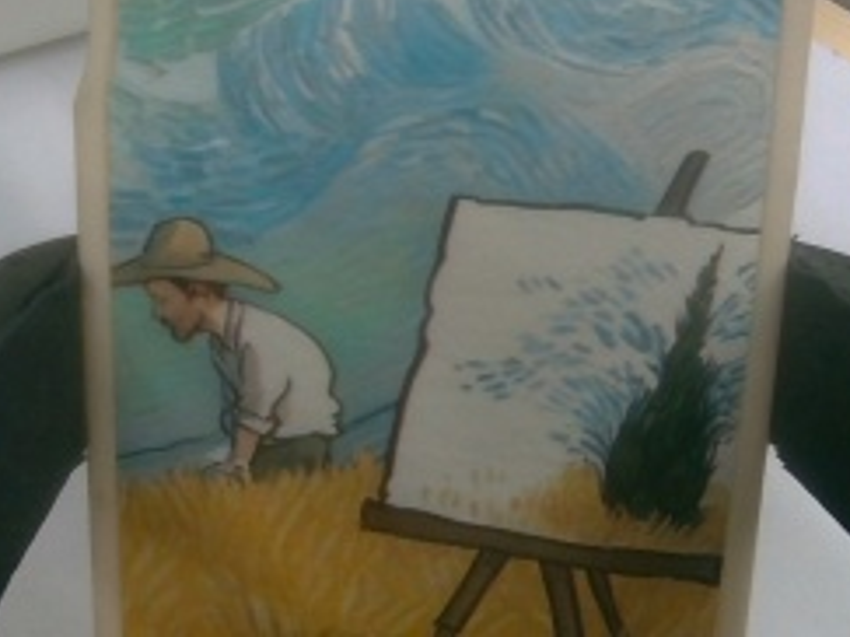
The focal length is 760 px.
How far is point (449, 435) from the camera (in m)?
0.081
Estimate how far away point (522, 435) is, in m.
0.080
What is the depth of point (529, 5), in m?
0.074
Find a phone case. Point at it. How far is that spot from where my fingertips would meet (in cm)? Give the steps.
Where the fingertips would meet: at (416, 259), depth ≈ 11.2 cm
Phone case: at (442, 96), depth ≈ 7.6 cm
Forward = object depth − fingertip depth = 7.6 − 11.2 = -3.6 cm
Right of the fingertips ≈ 0.0 cm
Down from the fingertips ≈ -1.8 cm
Distance = √(forward² + right² + down²) = √((-3.6)² + 0.0² + (-1.8)²) = 4.0 cm
